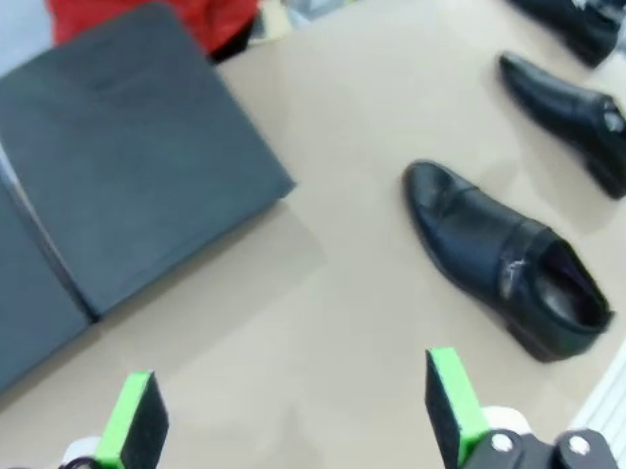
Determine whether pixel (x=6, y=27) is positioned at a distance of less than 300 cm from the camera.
yes
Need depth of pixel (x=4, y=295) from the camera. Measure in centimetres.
34.9
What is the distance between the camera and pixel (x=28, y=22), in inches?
68.6
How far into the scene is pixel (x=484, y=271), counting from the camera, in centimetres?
46.3
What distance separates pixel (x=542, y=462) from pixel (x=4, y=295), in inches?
15.8
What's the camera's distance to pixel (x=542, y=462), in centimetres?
9.0
